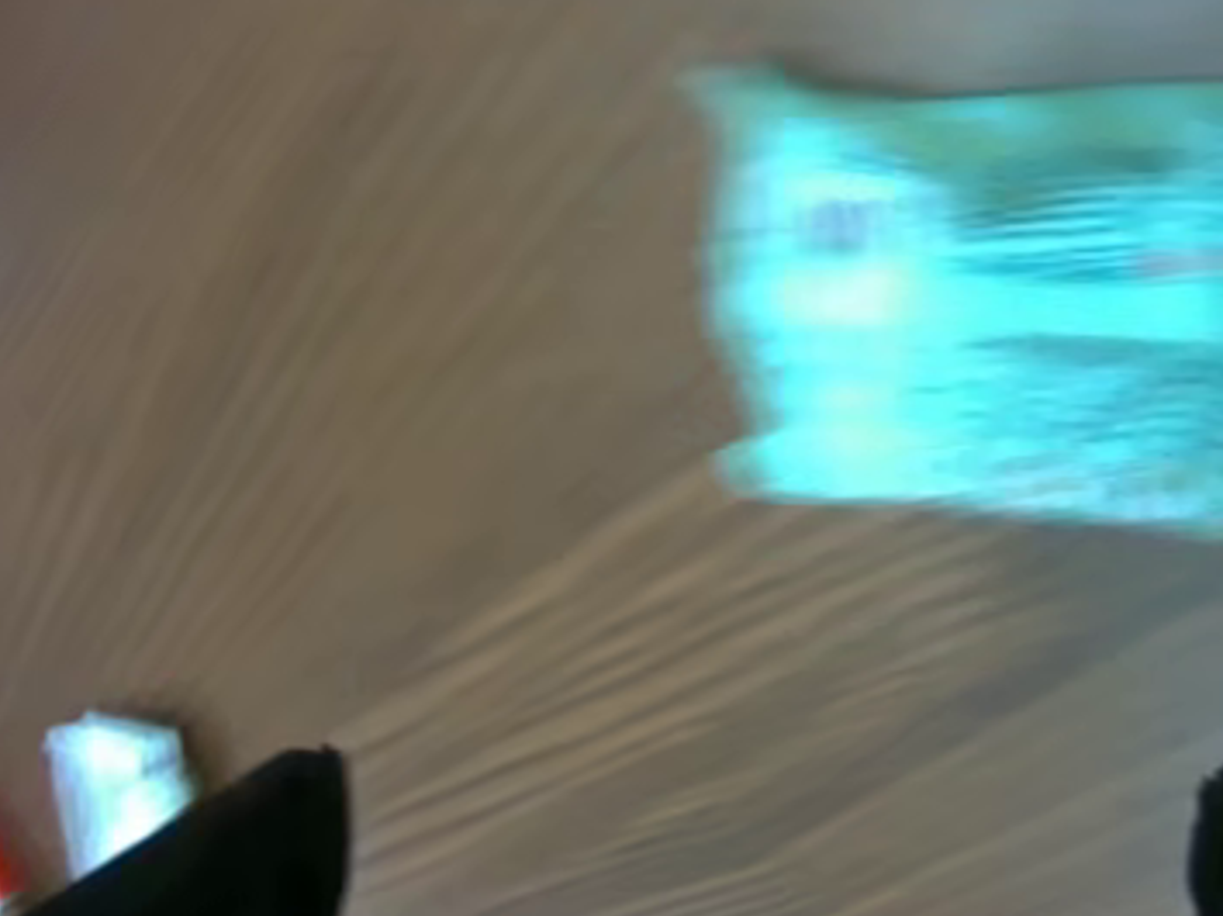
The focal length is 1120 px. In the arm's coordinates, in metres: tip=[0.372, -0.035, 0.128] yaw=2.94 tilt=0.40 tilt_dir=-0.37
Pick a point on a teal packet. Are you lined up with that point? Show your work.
Teal packet: pixel (1103, 302)
Where the gripper would land: (1057, 349)
Error right in the picture ≈ 0.007 m
Error up in the picture ≈ 0.011 m
Picture right, in the arm's axes = (cos(yaw), sin(yaw)) = (cos(2.94), sin(2.94)) = (-0.980, 0.200)
Picture up, in the arm's axes = (-sin(yaw), cos(yaw)) = (-0.200, -0.980)
Move = error right × picture right + error up × picture up = 0.007 × (-0.980, 0.200) + 0.011 × (-0.200, -0.980) = (-0.009, -0.009) m
Goal = tip + move = (0.372, -0.035) + (-0.009, -0.009) = (0.363, -0.044) m
Distance to move = √((-0.009)² + (-0.009)²) = 0.013 m
Lined up (within 0.02 m)? 0.013 < 0.02, so yes
